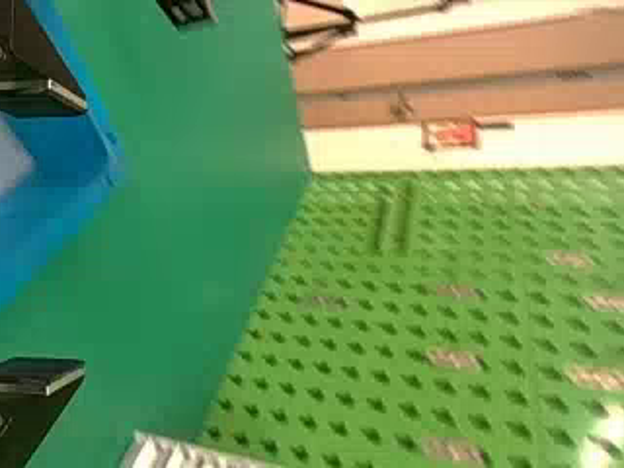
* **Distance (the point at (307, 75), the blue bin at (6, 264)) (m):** 1.903
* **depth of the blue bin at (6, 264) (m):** 0.267
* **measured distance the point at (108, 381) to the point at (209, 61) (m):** 0.509
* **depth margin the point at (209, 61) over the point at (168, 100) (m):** 0.102
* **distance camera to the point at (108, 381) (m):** 0.482
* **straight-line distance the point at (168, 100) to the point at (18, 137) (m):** 0.263
